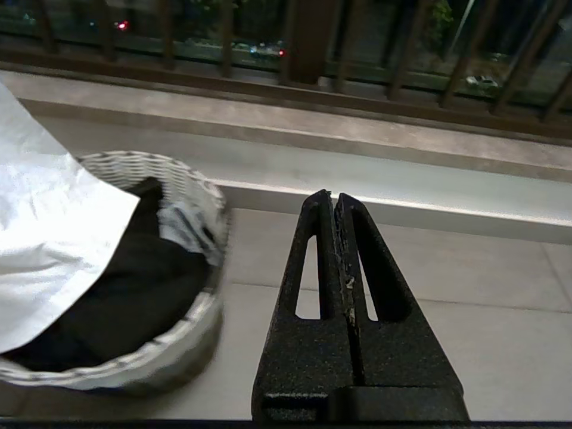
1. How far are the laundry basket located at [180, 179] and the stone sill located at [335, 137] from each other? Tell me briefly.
0.377 meters or so.
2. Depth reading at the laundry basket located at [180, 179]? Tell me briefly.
Roughly 0.657 meters from the viewpoint.
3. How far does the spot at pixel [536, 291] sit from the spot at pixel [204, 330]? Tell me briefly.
Around 0.908 meters, point to point.
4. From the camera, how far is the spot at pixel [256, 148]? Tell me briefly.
Roughly 0.944 meters from the viewpoint.
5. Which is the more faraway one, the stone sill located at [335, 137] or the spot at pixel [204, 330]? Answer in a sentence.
That's the stone sill located at [335, 137].
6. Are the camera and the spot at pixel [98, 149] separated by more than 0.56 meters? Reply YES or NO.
YES
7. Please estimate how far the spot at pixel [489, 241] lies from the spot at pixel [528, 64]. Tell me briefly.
approx 0.491 meters
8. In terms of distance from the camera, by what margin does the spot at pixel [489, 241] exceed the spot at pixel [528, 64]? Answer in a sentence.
The gap is 0.273 meters.
